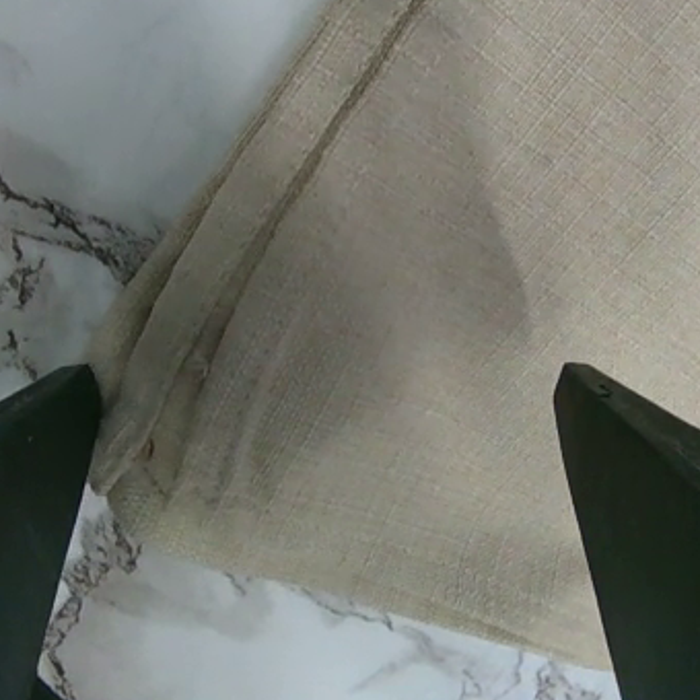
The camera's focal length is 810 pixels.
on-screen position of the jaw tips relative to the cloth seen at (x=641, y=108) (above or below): below
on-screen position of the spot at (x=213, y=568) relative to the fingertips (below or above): below
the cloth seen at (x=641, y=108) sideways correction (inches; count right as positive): +2
